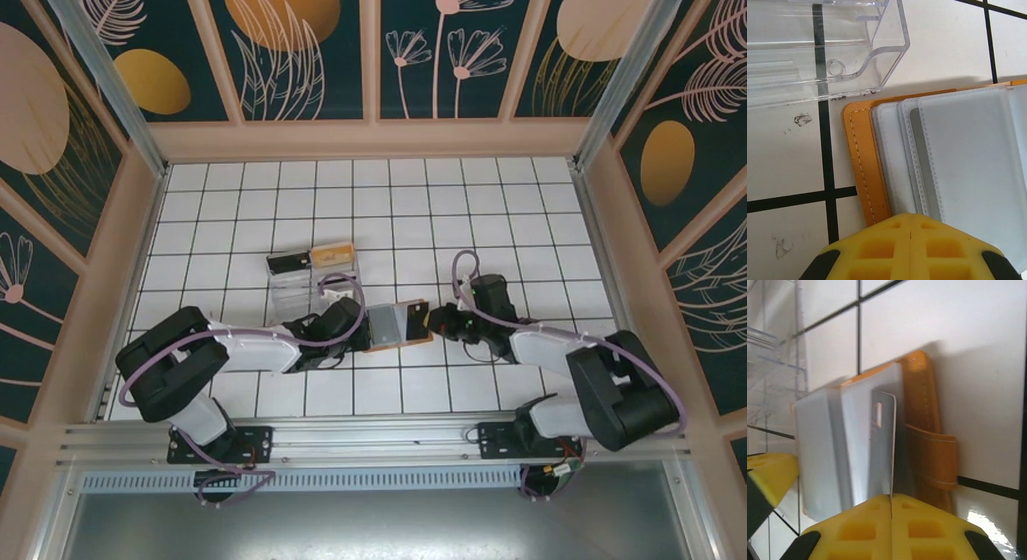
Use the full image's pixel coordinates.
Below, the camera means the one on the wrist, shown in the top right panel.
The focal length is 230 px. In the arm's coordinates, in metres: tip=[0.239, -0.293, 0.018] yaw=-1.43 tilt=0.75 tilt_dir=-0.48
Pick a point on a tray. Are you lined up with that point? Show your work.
Tray: pixel (809, 52)
Going straight down, the gripper lands at: (899, 220)
Error right in the image ≈ -0.041 m
Error up in the image ≈ 0.068 m
Image right, in the arm's axes = (cos(yaw), sin(yaw)) = (cos(-1.43), sin(-1.43)) = (0.140, -0.990)
Image up, in the arm's axes = (-sin(yaw), cos(yaw)) = (0.990, 0.140)
Move = error right * image right + error up * image up = -0.041 * (0.140, -0.990) + 0.068 * (0.990, 0.140) = (0.062, 0.050) m
Target = tip + move = (0.239, -0.293) + (0.062, 0.050) = (0.301, -0.243) m
Length of the move = sqrt(0.062^2 + 0.050^2) = 0.080 m
Lined up (within 0.02 m)? 0.080 >= 0.02, so no
